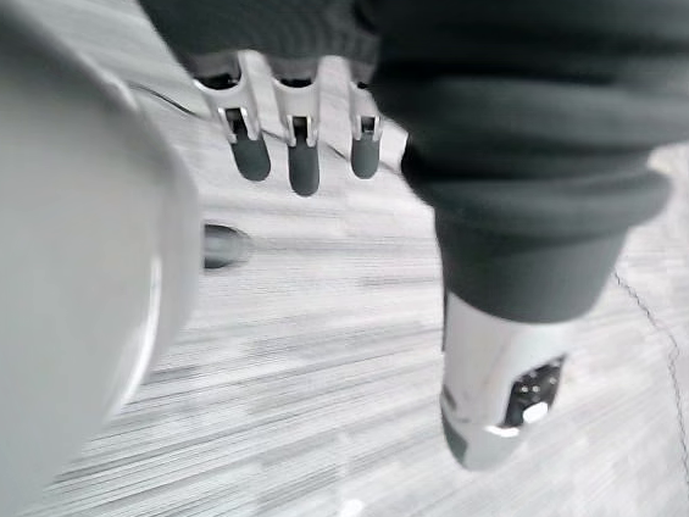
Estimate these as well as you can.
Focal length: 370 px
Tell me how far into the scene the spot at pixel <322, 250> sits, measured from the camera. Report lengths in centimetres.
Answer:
68.5 cm
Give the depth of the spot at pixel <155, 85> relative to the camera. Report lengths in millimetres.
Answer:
546 mm
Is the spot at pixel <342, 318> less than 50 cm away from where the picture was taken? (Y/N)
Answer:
N
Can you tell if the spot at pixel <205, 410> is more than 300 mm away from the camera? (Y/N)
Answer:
Y
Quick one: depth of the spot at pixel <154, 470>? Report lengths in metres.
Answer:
0.544 m
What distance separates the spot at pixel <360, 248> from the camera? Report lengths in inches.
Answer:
28.7 in
